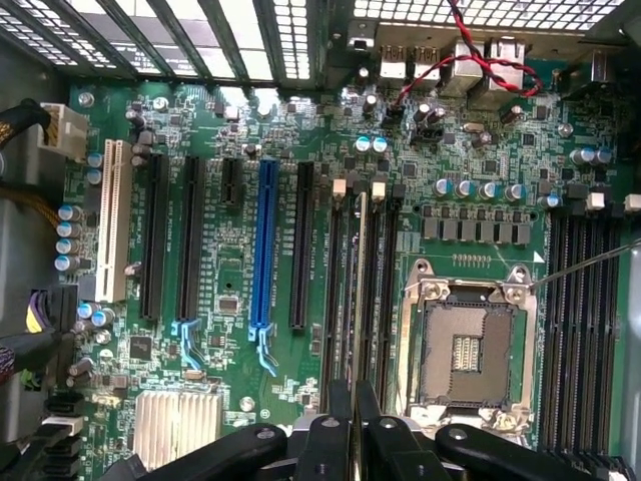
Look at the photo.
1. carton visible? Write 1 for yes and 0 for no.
0
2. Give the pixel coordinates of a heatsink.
(176, 426)
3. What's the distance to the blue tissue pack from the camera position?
blue tissue pack not visible
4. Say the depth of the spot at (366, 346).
22.0 centimeters
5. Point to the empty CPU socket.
(466, 346)
